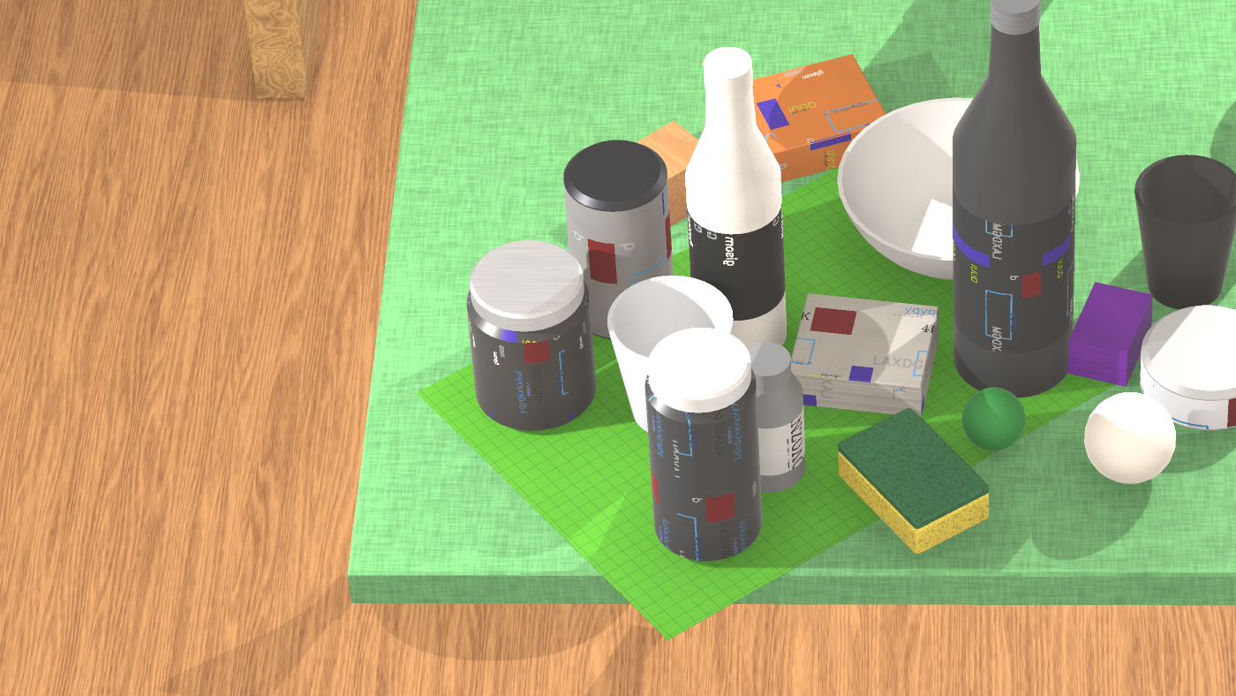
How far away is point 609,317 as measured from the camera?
307.7 centimetres

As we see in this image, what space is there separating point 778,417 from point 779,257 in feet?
0.427

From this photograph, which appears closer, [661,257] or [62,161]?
[661,257]

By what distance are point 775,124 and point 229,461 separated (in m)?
0.936

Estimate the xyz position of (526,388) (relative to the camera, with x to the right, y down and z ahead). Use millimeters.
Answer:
(-57, 25, 3085)

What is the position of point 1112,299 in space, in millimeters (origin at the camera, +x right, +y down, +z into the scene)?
(316, -31, 3135)

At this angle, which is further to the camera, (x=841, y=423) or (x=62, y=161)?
(x=62, y=161)

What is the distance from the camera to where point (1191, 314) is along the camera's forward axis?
3.115 m

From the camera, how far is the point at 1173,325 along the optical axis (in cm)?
310.9

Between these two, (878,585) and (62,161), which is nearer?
(878,585)

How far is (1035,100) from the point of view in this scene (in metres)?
2.973

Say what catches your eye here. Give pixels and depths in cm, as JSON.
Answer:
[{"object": "box", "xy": [865, 353], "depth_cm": 311.4}, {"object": "ball", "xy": [1130, 437], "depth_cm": 302.0}]

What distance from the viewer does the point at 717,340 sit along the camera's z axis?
2.961 m

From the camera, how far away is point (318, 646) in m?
3.918

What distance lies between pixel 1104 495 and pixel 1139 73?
15.69 inches

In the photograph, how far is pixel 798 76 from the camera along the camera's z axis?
10.850ft

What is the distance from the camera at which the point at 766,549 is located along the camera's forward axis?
303.5 cm

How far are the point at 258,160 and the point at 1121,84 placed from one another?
1205mm
